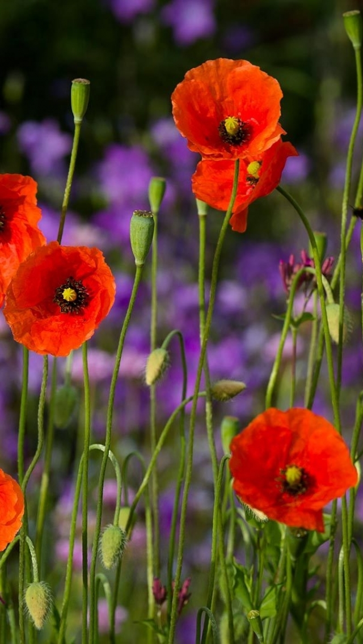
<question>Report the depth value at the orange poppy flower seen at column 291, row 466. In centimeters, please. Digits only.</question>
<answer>62.6</answer>
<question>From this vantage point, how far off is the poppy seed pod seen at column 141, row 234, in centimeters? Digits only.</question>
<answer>65.5</answer>
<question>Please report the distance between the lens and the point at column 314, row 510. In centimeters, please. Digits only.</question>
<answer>61.0</answer>
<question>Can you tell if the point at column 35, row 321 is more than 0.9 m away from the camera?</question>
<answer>no</answer>
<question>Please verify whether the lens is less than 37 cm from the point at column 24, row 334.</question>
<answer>no</answer>
